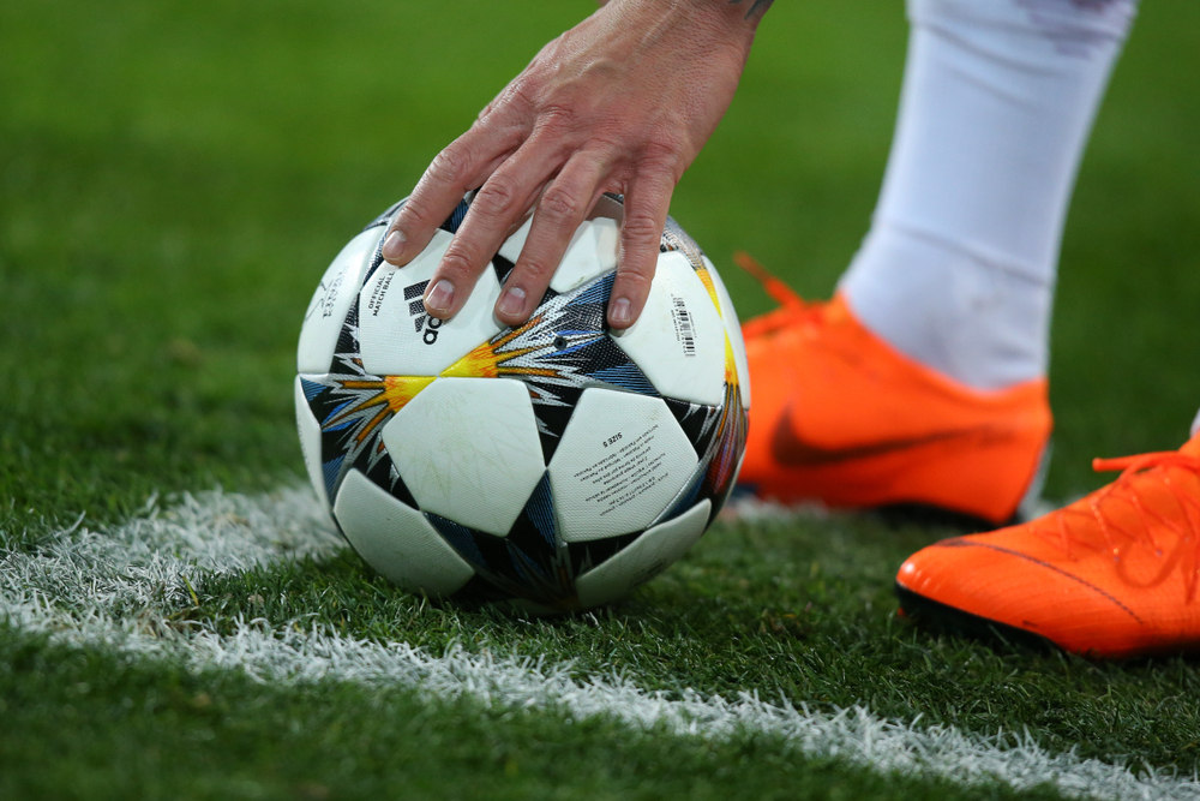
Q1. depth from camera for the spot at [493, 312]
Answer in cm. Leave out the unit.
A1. 73.1

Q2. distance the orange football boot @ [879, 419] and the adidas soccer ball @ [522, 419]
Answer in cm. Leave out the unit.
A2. 40.0

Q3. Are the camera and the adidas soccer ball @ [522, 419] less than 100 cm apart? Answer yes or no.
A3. yes

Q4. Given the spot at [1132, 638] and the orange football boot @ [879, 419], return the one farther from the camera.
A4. orange football boot @ [879, 419]

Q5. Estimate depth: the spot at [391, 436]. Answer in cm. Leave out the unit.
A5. 73.9

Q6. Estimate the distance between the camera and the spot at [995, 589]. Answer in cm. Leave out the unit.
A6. 81.9

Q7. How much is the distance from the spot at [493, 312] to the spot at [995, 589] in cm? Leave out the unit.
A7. 29.4

